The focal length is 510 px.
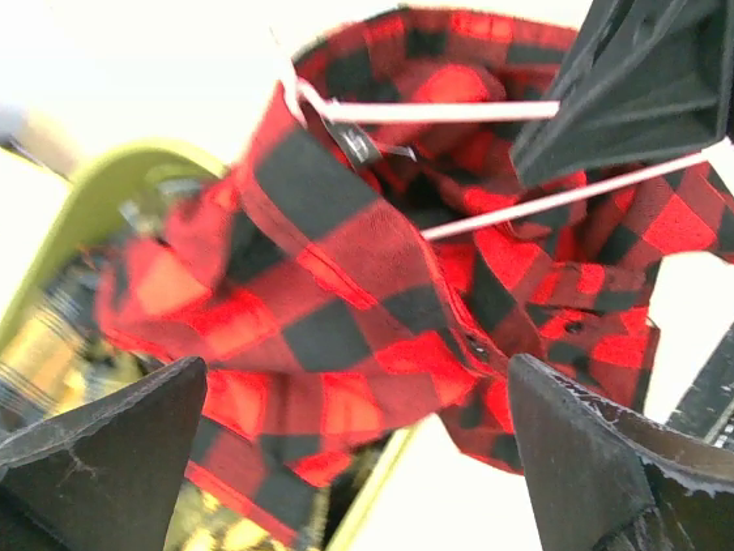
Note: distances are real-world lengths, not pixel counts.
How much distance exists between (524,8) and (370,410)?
37.3 centimetres

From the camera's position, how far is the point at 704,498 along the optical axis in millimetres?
59

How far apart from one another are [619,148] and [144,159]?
11.37 inches

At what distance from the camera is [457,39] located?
30.3 cm

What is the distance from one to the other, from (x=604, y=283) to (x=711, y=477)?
25.9 cm

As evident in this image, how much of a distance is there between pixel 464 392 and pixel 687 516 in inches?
8.21

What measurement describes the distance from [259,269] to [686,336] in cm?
34.4

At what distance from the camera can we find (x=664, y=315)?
40.0 centimetres

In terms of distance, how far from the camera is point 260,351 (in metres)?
0.269

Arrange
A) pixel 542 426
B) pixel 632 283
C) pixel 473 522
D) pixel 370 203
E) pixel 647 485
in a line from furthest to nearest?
pixel 473 522 > pixel 632 283 > pixel 370 203 > pixel 542 426 > pixel 647 485

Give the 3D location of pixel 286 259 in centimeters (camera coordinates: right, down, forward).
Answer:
(-4.0, -0.8, 25.9)

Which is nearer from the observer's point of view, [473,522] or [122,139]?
[473,522]

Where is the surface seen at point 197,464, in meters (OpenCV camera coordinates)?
(-0.108, 0.121, 0.325)

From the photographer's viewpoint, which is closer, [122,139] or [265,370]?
[265,370]

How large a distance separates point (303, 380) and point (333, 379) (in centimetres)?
2.1

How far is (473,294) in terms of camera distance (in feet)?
0.886

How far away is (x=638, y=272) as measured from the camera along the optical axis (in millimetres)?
300

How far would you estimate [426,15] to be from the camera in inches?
11.46

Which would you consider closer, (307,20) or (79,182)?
(79,182)

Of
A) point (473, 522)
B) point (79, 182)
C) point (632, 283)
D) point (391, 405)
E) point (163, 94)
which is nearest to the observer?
point (391, 405)

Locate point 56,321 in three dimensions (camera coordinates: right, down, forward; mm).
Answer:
(-219, 33, 363)

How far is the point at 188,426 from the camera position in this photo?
0.135 meters

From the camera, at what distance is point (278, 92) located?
194 mm
